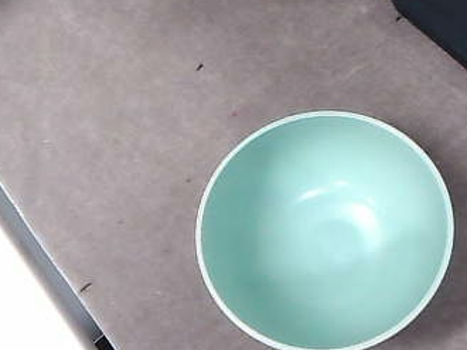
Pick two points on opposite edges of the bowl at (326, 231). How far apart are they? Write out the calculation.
Physical size ≈ 12.0 cm
Edge pixels: (195, 233), (453, 233)
Size in pixels = 453 − 195 = 258 px
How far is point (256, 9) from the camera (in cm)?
41.0
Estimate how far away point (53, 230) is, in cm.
41.1
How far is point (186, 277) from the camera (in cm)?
37.5
